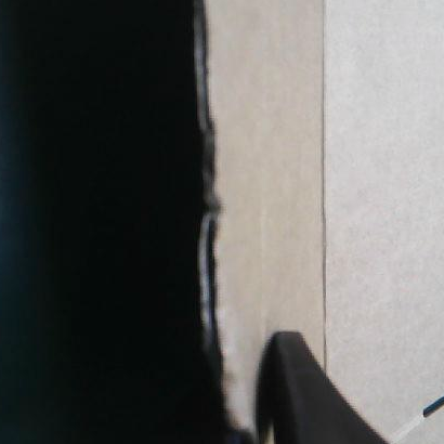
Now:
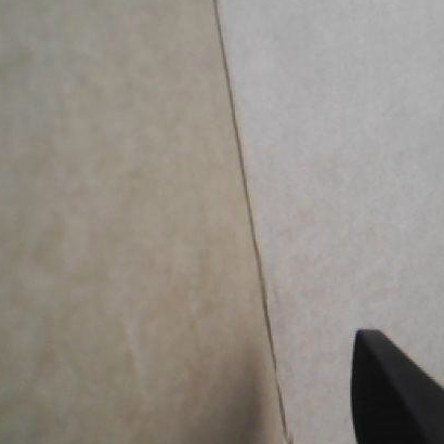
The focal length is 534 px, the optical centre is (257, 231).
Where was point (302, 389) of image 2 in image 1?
[343, 344]
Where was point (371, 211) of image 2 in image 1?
[410, 202]
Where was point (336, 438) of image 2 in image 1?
[362, 394]
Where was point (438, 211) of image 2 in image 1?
out of view
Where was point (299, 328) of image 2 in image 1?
[346, 290]
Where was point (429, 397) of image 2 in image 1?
on the gripper
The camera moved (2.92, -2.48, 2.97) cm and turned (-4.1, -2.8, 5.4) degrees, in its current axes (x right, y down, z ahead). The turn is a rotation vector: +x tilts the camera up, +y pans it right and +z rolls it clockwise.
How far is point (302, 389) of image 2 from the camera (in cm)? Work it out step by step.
Match in image 1: (343, 344)
Lens distortion: small
Corrected for the turn = (343, 344) rotated by (4.1, 2.8, -5.4) degrees = (377, 296)
Parallax in y = 296 - 389 = -93 px
Pixels from centre = 296 - 231 = 65 px
Depth = (focal length * move down - pixels from centre * move ahead) / parallax = (534 * (-2.48) - 65 * 2.97) / (-93) = (-1324.32 - 193.05) / (-93) = -1517.37 / (-93) = 16.3 cm
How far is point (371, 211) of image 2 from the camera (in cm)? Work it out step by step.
Match in image 1: (410, 202)
Lens distortion: small
Corrected for the turn = (410, 202) rotated by (4.1, 2.8, -5.4) degrees = (435, 147)
Parallax in x = 435 - 371 = 64 px
Pixels from centre = 435 - 257 = 178 px
Depth = (focal length * move right - pixels from centre * move ahead) / parallax = (534 * 2.92 - 178 * 2.97) / 64 = (1559.28 - 528.66) / 64 = 1030.62 / 64 = 16.1 cm
